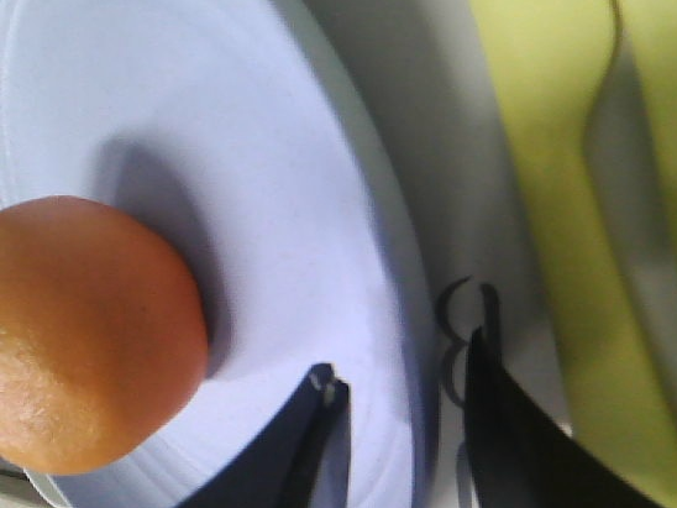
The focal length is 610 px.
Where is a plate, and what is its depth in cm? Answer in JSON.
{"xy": [177, 93], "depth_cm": 15.6}
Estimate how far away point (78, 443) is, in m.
0.141
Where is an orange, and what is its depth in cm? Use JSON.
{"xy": [105, 344], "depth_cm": 13.8}
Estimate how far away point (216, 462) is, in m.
0.199
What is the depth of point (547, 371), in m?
0.116
